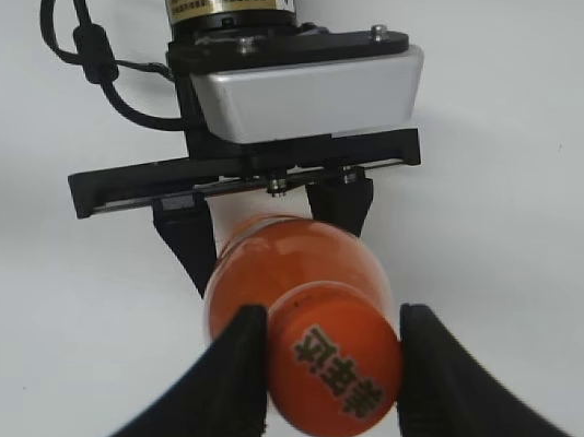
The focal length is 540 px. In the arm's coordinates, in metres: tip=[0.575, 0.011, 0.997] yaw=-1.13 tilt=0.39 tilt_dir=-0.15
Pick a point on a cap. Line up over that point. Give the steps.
Cap: pixel (335, 370)
Spot straight below the gripper: (335, 346)
Offset right in the image ≈ -0.004 m
Offset up in the image ≈ 0.000 m
Image right, in the arm's axes = (cos(yaw), sin(yaw)) = (cos(-1.13), sin(-1.13)) = (0.427, -0.904)
Image up, in the arm's axes = (-sin(yaw), cos(yaw)) = (0.904, 0.427)
Move = offset right · image right + offset up · image up = -0.004 · (0.427, -0.904) + 0.000 · (0.904, 0.427) = (-0.002, 0.004) m
New position = tip + move = (0.575, 0.011) + (-0.002, 0.004) = (0.573, 0.015) m
Length of the move = √((-0.002)² + 0.004²) = 0.004 m
Lined up to begin with (within 0.02 m)? 0.004 < 0.02, so yes
